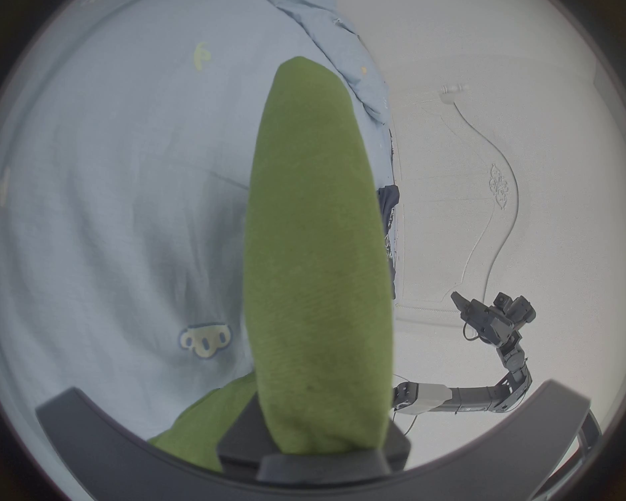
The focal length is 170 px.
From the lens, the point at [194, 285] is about 12.7 centimetres away.
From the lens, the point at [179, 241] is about 11.7 centimetres away.
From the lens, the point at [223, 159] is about 14.4 centimetres away.
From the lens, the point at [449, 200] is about 68.8 centimetres away.
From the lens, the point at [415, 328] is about 74.8 centimetres away.
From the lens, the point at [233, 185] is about 15.6 centimetres away.
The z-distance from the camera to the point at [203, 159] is 12.8 centimetres.
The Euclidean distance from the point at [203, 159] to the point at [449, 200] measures 96.1 centimetres.
